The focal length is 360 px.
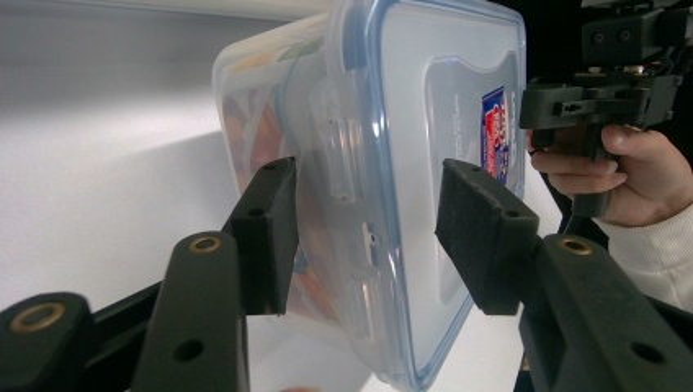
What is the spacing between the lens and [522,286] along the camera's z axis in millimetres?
81

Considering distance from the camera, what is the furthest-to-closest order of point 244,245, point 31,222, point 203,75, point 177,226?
1. point 203,75
2. point 177,226
3. point 31,222
4. point 244,245

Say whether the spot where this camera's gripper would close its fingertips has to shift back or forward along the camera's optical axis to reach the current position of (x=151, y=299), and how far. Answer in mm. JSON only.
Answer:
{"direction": "back", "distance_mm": 41}

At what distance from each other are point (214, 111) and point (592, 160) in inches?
10.33

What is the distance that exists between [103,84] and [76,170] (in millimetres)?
38

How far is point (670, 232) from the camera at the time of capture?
0.950ft

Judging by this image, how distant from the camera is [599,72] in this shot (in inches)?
10.55

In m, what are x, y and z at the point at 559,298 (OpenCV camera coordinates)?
(0.037, 0.018, 0.061)

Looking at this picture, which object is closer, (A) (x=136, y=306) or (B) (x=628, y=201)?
(A) (x=136, y=306)

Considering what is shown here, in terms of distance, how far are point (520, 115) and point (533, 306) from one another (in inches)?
6.79

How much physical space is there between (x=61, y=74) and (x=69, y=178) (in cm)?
4.0

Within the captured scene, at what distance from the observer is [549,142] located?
0.933 ft

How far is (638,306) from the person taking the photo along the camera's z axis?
0.178 feet

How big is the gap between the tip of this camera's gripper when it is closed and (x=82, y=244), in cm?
9.1

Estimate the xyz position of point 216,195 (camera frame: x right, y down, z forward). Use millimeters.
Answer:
(-56, 0, 152)

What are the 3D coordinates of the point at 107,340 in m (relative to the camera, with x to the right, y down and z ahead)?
(-0.041, 0.025, 0.061)

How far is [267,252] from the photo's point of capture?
7.7cm

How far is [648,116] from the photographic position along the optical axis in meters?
0.220

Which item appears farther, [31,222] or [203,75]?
[203,75]

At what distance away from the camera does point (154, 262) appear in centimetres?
12.5

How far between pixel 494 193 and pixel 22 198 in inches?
5.33

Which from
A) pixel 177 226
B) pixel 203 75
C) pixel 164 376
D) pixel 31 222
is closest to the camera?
pixel 164 376

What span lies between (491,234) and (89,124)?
138 mm

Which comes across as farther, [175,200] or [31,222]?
[175,200]

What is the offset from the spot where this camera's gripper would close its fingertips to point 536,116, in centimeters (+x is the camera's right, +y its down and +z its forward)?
(10.9, -4.3, 10.4)

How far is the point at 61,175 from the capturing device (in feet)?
0.377

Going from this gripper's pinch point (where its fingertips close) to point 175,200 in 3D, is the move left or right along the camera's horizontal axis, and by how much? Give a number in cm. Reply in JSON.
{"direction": "left", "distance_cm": 7.2}
